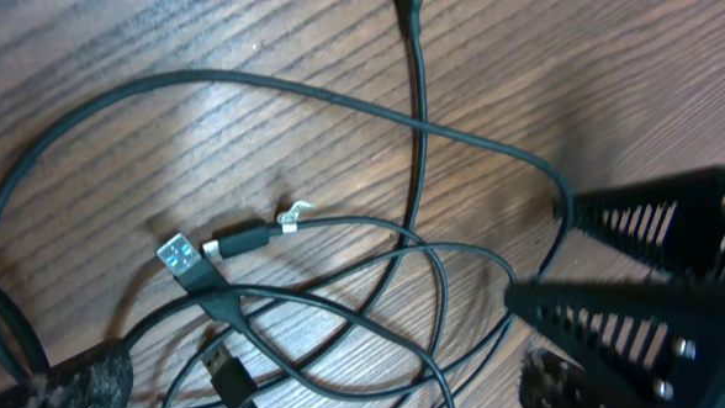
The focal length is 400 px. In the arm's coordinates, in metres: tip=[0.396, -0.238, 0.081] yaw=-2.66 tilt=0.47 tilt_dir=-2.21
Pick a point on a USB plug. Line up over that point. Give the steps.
USB plug: pixel (184, 258)
Going straight down, the gripper lands at: (244, 252)
Gap right in the picture ≈ -0.026 m
Gap up in the picture ≈ 0.004 m
Picture right, in the arm's axes = (cos(yaw), sin(yaw)) = (cos(-2.66), sin(-2.66)) = (-0.886, -0.463)
Picture up, in the arm's axes = (-sin(yaw), cos(yaw)) = (0.463, -0.886)
Move = gap right · picture right + gap up · picture up = -0.026 · (-0.886, -0.463) + 0.004 · (0.463, -0.886) = (0.025, 0.008) m
New position = tip + move = (0.396, -0.238) + (0.025, 0.008) = (0.421, -0.230) m
Distance to move = √(0.025² + 0.008²) = 0.026 m
Lined up before the move (within 0.02 m)? 0.026 ≥ 0.02, so no
